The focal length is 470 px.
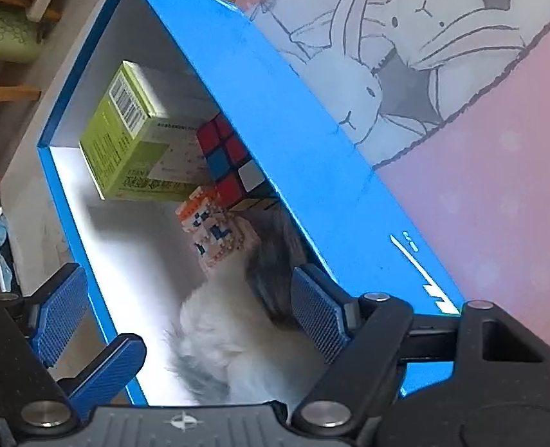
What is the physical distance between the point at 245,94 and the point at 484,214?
0.132 m

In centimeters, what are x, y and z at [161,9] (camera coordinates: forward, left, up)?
(23.0, 5.8, 11.3)

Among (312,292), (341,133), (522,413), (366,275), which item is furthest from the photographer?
(341,133)

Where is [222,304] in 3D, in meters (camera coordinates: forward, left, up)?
(0.267, 0.029, -0.046)

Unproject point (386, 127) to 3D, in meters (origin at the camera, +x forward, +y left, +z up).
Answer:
(0.253, -0.061, 0.050)

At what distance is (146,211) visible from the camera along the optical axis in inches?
14.20

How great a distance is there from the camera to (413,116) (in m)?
0.242

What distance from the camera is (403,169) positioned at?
249mm

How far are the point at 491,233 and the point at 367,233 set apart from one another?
67 millimetres

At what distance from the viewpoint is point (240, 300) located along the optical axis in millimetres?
265

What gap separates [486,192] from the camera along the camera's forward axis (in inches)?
8.67

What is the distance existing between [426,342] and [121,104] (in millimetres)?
228

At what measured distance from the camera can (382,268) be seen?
19.6cm

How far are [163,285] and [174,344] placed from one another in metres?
0.045

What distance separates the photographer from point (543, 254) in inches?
8.00

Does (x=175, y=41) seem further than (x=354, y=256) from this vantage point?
Yes

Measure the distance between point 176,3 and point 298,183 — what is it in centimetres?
13.5

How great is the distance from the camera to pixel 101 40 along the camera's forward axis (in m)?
0.279

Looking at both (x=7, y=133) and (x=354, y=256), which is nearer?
(x=354, y=256)

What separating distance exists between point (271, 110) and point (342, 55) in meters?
0.069

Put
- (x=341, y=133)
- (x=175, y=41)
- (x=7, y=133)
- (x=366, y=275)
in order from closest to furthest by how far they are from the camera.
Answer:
1. (x=366, y=275)
2. (x=175, y=41)
3. (x=341, y=133)
4. (x=7, y=133)

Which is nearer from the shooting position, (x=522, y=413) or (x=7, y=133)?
(x=522, y=413)

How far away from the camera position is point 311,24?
0.903 feet
